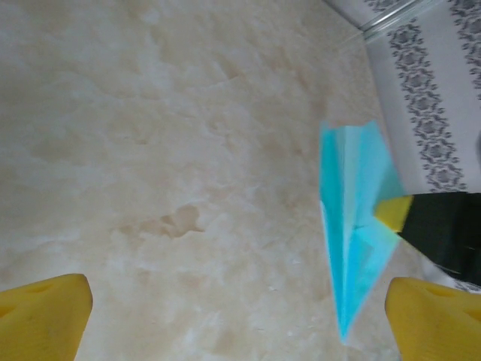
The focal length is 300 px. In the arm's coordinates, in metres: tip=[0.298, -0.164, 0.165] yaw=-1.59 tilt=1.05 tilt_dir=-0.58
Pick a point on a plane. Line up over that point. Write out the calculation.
Plane: at (351, 226)
Spot straight below the gripper: (83, 291)
Error right in the picture ≈ 0.177 m
Error up in the picture ≈ 0.056 m
Picture right, in the arm's axes = (cos(yaw), sin(yaw)) = (cos(-1.59), sin(-1.59)) = (-0.019, -1.000)
Picture up, in the arm's axes = (-sin(yaw), cos(yaw)) = (1.000, -0.019)
Move = error right * picture right + error up * picture up = 0.177 * (-0.019, -1.000) + 0.056 * (1.000, -0.019) = (0.053, -0.178) m
Target = tip + move = (0.298, -0.164) + (0.053, -0.178) = (0.351, -0.342) m
Distance to move = sqrt(0.053^2 + (-0.178)^2) = 0.186 m
Lined up to begin with (within 0.02 m)? 0.186 >= 0.02, so no
